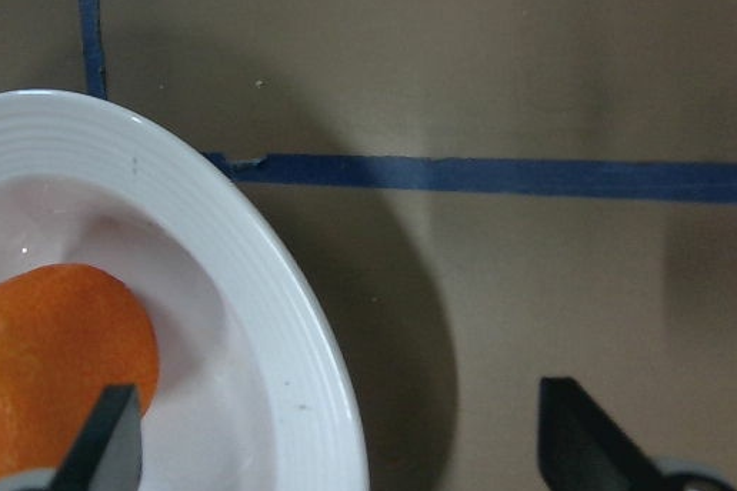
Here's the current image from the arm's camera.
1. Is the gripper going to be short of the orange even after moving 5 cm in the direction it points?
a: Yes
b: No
b: No
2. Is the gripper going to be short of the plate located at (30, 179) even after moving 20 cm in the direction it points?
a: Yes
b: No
b: No
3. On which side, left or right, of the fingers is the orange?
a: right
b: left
b: left
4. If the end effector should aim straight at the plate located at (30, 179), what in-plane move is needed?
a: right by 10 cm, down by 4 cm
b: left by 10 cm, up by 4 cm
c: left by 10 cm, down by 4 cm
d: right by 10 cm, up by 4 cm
b: left by 10 cm, up by 4 cm
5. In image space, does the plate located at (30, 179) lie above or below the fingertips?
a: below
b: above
b: above
